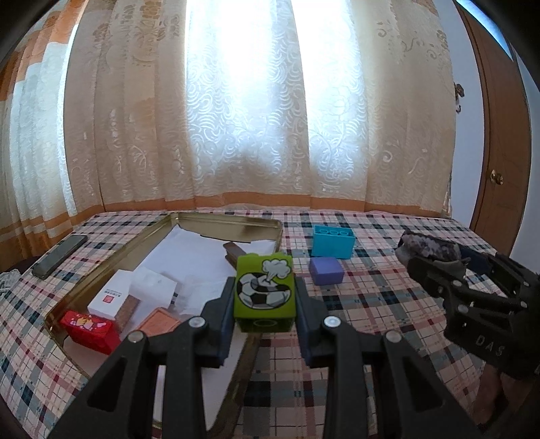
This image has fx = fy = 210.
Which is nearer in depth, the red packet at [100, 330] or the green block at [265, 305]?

Going with the green block.

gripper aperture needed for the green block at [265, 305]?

I'd put it at 31 millimetres.

